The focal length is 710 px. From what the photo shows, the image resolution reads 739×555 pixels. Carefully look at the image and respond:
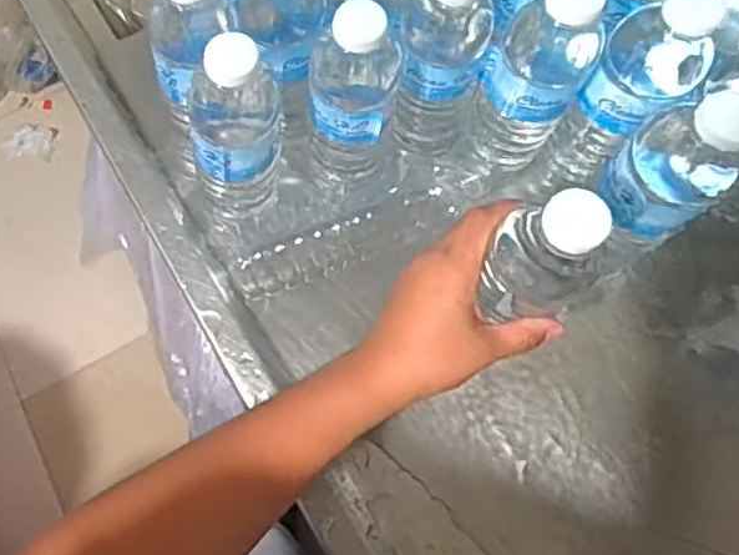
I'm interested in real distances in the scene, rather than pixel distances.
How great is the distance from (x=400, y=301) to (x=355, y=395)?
0.063 m

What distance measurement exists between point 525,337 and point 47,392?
1167 millimetres

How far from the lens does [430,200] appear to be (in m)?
0.579

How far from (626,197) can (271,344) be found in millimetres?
264

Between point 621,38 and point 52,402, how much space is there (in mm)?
1250

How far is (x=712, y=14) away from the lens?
0.416 meters

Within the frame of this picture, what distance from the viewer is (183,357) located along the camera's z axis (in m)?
0.891

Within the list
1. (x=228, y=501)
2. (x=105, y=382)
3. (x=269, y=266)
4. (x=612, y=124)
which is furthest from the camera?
(x=105, y=382)

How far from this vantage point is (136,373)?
1.380 meters

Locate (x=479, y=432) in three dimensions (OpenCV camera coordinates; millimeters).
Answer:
(73, 105, 541)

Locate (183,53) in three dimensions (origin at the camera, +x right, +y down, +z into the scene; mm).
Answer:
(-122, -147, 438)

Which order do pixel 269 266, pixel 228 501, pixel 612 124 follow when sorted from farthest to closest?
1. pixel 269 266
2. pixel 612 124
3. pixel 228 501

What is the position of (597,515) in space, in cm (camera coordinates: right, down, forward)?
(14.8, 15.5, 53.6)

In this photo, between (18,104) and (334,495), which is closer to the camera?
(334,495)

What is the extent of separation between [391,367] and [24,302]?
1230 millimetres

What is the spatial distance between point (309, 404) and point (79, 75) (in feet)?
1.182

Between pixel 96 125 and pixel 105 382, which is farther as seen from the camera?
pixel 105 382

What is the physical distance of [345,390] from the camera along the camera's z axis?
1.413 ft

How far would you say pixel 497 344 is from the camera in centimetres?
44.6

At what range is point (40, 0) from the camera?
595 millimetres

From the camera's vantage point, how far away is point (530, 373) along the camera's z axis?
21.82 inches

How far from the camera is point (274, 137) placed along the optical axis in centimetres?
46.0
